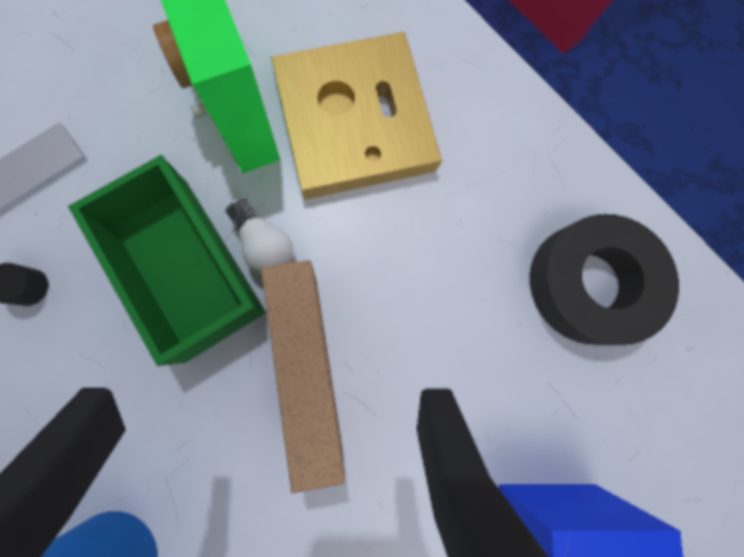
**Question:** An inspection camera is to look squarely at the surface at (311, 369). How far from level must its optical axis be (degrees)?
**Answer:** 90

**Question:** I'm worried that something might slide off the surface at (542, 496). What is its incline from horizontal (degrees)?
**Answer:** 90

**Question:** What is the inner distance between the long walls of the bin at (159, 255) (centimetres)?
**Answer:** 4

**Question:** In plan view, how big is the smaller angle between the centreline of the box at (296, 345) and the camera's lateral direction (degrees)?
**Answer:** 80

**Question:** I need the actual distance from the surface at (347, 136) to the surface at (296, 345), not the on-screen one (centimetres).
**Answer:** 12

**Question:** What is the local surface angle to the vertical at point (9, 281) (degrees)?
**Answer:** 90

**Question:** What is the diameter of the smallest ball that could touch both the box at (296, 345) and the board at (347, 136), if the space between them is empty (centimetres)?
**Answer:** 5

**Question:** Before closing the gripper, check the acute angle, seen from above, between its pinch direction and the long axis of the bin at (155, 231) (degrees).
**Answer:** 57

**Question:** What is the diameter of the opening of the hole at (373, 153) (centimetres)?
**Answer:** 1

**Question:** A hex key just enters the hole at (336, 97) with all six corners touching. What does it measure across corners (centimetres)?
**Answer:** 2

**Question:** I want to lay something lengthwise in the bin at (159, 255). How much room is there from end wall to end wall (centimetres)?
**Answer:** 8

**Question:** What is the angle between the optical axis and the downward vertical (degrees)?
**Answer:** 11

